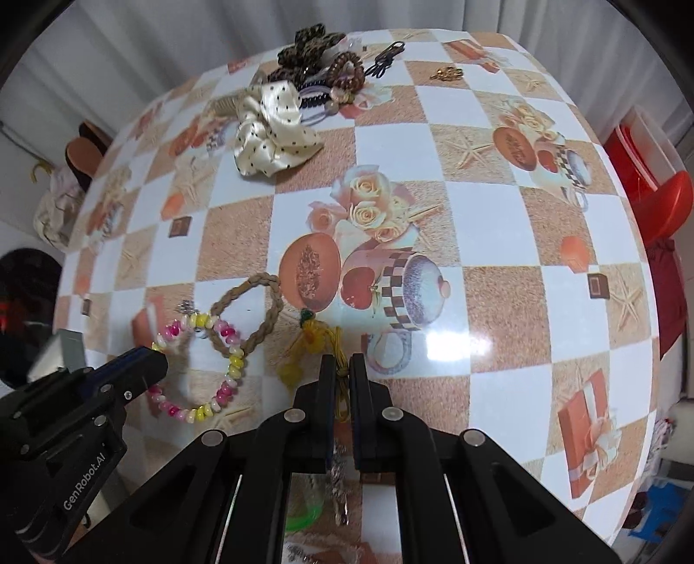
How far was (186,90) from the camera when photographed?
286 mm

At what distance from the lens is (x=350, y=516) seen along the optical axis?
130 millimetres

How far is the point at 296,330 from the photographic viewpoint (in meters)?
0.16

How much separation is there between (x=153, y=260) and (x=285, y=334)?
154 millimetres

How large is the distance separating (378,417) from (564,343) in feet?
0.50

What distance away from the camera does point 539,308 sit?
5.49 inches

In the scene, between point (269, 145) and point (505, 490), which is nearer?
point (505, 490)

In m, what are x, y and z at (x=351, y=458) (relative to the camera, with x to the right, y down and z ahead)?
(0.007, 0.099, 0.141)

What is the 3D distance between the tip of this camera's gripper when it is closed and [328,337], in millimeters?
31

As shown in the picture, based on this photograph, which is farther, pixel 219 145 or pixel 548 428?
pixel 219 145

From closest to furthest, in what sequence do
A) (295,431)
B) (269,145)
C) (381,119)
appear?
1. (295,431)
2. (269,145)
3. (381,119)

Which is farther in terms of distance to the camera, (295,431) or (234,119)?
(234,119)

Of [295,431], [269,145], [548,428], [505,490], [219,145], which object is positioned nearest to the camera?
[505,490]

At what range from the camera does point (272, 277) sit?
175mm

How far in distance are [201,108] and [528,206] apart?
0.39m

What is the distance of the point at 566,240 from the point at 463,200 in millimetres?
91

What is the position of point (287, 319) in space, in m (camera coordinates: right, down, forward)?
(-0.033, 0.015, 0.167)

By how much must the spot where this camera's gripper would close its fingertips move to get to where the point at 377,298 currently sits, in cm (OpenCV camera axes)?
(2.1, -3.5, 3.1)

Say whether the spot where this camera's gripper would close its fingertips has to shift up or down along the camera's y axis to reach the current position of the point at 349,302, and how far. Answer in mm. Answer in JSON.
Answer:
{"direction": "up", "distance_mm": 32}

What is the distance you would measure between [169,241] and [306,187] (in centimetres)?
13.4

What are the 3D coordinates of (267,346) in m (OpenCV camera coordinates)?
(-0.046, 0.032, 0.165)

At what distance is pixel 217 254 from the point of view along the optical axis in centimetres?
18.8

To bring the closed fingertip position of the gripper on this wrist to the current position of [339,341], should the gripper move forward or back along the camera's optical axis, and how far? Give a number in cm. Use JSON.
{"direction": "forward", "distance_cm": 2.7}

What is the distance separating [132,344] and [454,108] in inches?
14.46

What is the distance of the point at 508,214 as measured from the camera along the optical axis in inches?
6.18

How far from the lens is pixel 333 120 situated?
202 mm

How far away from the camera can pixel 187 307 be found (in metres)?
0.18
